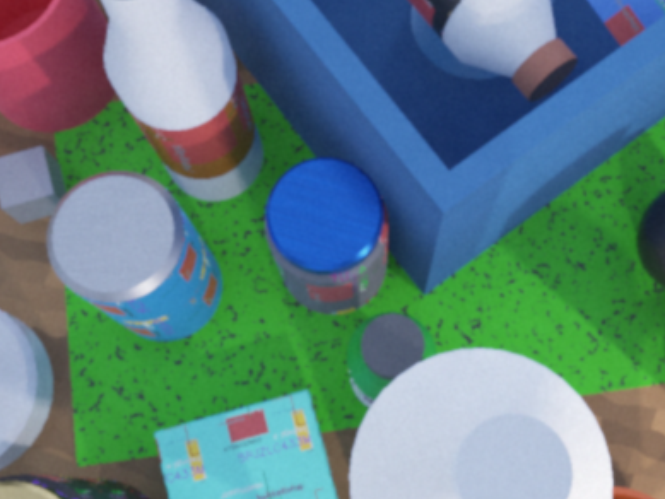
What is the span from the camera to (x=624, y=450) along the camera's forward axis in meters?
0.53

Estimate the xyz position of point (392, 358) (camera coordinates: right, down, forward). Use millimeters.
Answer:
(28, 51, 436)

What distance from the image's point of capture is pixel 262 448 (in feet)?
1.70

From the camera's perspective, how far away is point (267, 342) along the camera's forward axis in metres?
0.56

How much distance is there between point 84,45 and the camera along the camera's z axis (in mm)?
543

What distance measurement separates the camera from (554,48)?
43.9 centimetres

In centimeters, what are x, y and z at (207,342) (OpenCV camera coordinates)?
(-7.4, 5.6, 56.1)

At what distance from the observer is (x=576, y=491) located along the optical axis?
27.2 centimetres

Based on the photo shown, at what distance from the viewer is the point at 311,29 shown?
0.42 metres

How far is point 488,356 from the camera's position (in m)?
0.31

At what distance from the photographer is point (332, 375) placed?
0.55 metres

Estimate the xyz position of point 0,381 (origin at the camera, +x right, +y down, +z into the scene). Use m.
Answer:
(-0.184, 0.074, 0.527)
